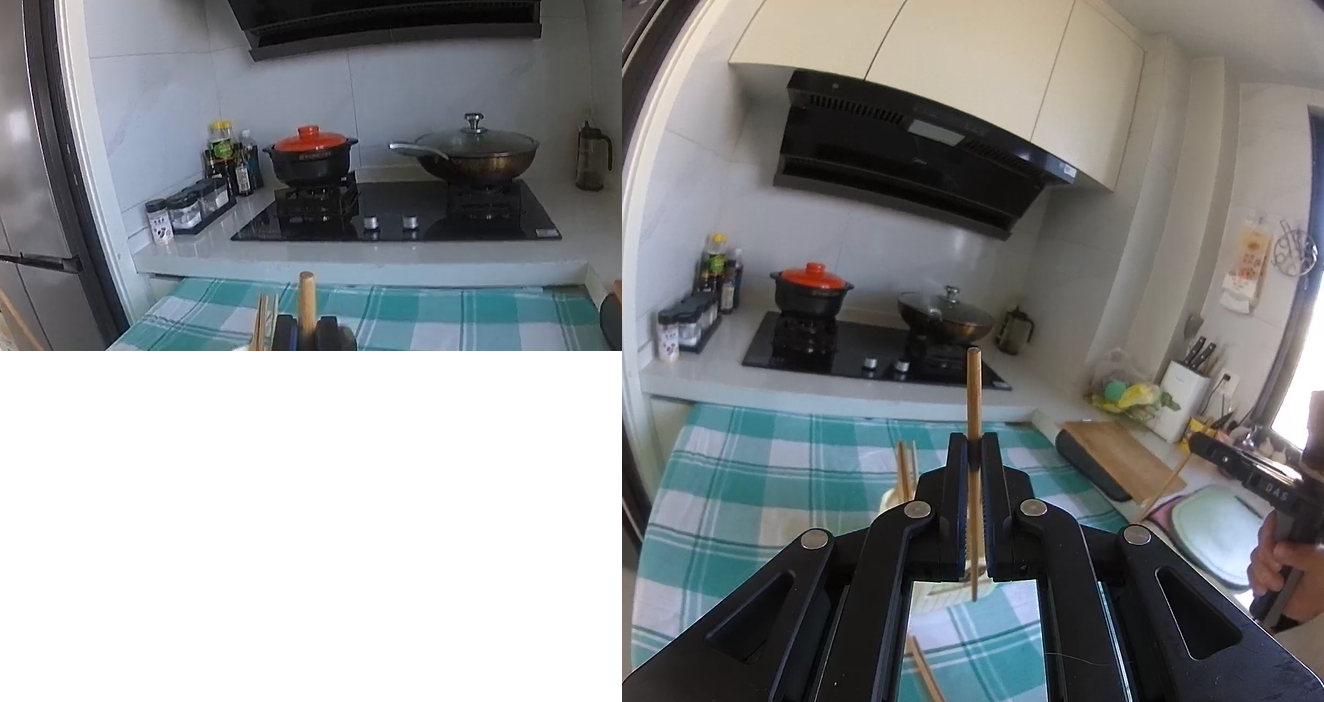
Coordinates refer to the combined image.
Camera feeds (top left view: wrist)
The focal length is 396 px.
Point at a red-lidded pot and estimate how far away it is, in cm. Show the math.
Position in the image: (311, 156)
Edge pixels: (271, 165), (351, 154)
Size in pixels = sqrt((351 - 271)**2 + (165 - 154)**2) = 81 px
Actual size ~ 20.5 cm
Depth = focal length * actual size / size in pixels = 396 * 20.5 / 81 = 100.2 cm
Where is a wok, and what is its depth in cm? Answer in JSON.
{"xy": [472, 156], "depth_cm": 77.2}
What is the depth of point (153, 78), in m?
1.01
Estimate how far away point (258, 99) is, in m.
1.30
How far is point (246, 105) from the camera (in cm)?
132.2
